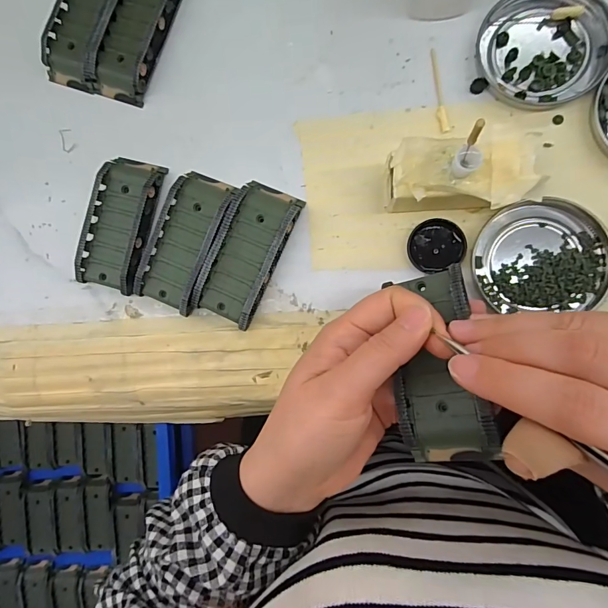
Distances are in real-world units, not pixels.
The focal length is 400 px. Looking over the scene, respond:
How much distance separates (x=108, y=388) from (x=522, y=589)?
10.54 inches

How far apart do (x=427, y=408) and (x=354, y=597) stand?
91 millimetres

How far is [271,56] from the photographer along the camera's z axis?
0.289 metres

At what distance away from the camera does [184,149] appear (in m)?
0.290

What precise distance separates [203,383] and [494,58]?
296mm

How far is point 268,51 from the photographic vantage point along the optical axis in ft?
0.950

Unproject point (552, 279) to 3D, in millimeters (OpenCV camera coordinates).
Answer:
(153, -15, 257)

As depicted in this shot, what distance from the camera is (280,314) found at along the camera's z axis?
28.0cm

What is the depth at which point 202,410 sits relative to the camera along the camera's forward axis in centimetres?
28.2

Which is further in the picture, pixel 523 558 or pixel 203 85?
pixel 203 85

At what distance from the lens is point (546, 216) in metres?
0.267

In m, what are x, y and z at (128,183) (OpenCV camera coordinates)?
(-0.129, -0.088, 0.284)

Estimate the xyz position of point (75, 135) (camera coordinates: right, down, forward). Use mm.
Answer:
(-180, -133, 302)

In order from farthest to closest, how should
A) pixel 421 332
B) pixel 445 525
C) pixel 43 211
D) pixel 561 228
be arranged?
pixel 43 211
pixel 561 228
pixel 445 525
pixel 421 332

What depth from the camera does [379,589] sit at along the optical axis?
179 millimetres

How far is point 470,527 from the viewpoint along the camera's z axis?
227mm

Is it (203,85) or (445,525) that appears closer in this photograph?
(445,525)

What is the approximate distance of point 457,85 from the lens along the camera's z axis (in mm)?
275

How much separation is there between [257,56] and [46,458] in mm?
562

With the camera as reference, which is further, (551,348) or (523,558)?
(523,558)

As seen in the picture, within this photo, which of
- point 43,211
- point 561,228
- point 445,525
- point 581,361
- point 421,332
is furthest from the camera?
point 43,211

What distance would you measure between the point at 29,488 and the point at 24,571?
0.366 ft

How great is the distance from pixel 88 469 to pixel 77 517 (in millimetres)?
64
